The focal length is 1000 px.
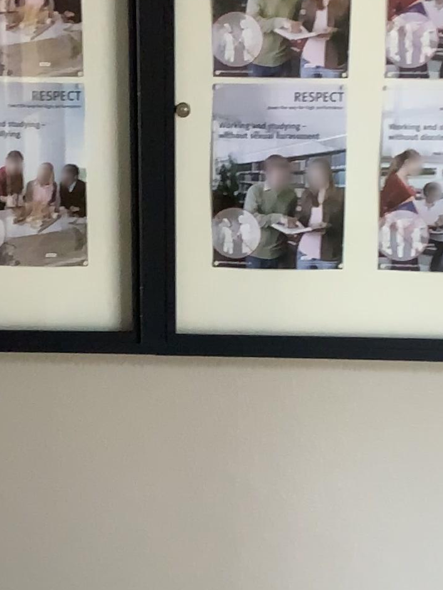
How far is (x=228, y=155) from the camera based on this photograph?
2.20 meters

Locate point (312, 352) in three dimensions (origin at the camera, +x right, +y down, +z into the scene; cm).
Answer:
(21, 13, 232)

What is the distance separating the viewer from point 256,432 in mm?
2382

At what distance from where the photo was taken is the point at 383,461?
7.82ft

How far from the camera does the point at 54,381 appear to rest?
2.38 m

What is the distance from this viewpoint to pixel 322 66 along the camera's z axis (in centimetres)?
214

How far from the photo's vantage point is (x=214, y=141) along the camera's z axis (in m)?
2.19

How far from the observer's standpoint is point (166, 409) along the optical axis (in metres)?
2.38

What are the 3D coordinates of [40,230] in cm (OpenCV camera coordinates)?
(-41, -15, 227)

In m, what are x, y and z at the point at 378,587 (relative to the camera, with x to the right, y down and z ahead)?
(0.38, 0.70, 2.47)

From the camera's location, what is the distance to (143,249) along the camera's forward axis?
227 centimetres

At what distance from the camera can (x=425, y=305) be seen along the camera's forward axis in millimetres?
2279

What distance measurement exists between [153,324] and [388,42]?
825 millimetres
